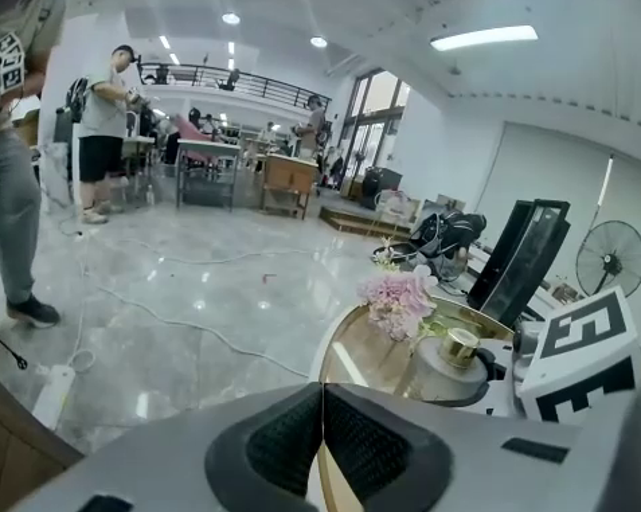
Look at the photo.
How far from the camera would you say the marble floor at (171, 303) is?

0.76 m from the camera.

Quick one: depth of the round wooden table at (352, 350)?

About 0.26 m.

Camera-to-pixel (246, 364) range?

The depth is 0.60 m.

